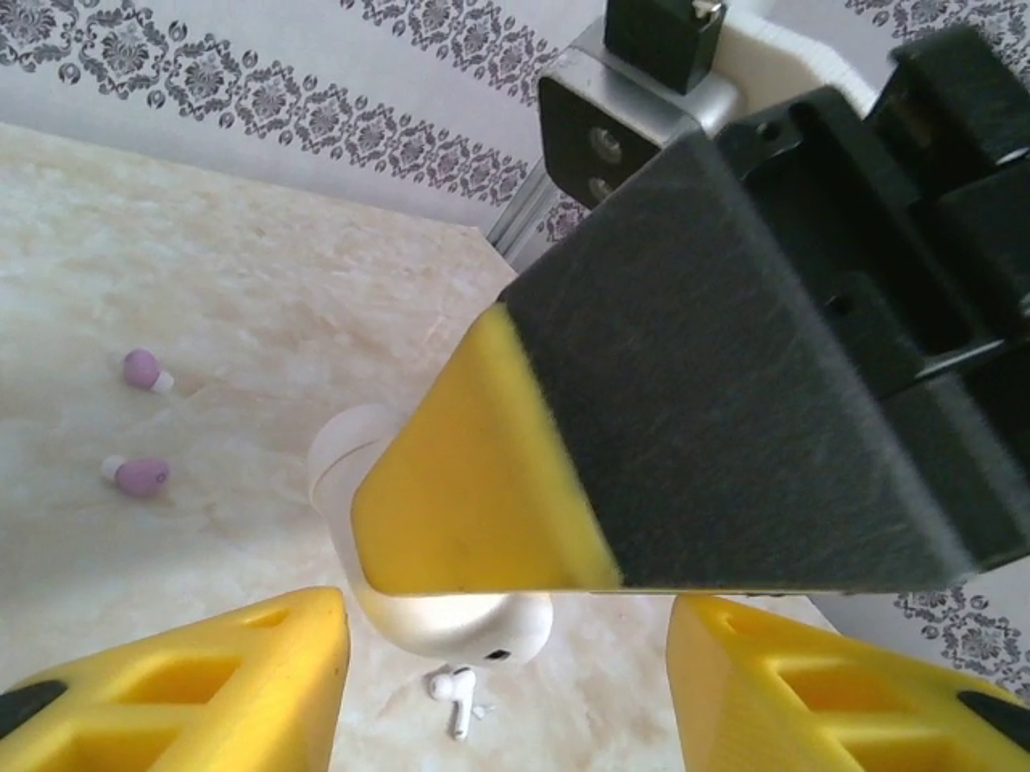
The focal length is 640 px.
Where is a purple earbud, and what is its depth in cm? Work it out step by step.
Location: (140, 478)
Edge pixels: (101, 474), (165, 478)
Apparent size = sqrt((165 - 101)^2 + (478 - 474)^2) = 64 px
Real size ≈ 2.8 cm
Distance from the camera = focal length * real size / apparent size = 640 * 2.8 / 64 = 28.0 cm
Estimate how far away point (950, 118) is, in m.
0.078
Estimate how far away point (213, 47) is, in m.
0.493
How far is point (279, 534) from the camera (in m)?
0.326
